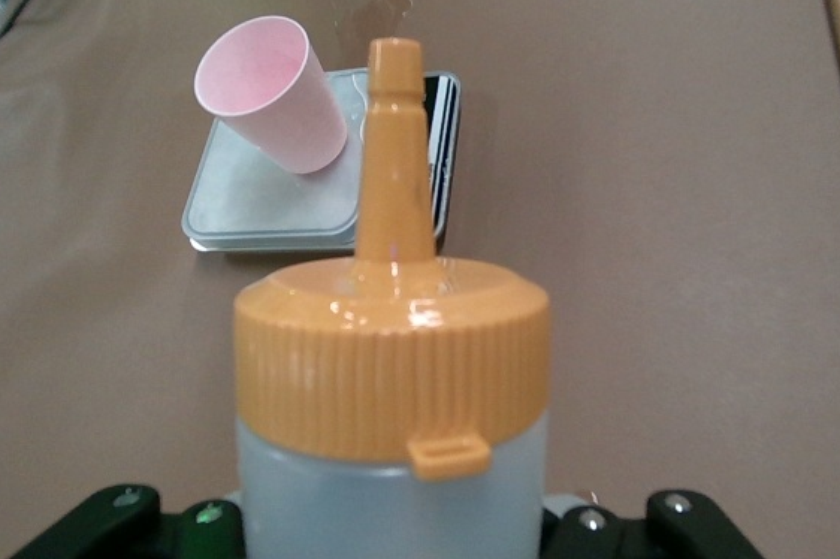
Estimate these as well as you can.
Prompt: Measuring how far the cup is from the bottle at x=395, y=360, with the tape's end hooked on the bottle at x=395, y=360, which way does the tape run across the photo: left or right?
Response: left

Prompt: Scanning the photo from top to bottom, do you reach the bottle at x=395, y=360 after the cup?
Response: yes

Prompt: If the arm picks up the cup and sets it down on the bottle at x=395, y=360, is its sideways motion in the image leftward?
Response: no

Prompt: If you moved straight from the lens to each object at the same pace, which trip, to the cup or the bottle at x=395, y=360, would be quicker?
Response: the bottle

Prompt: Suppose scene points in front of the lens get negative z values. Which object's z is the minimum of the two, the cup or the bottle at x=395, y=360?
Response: the cup

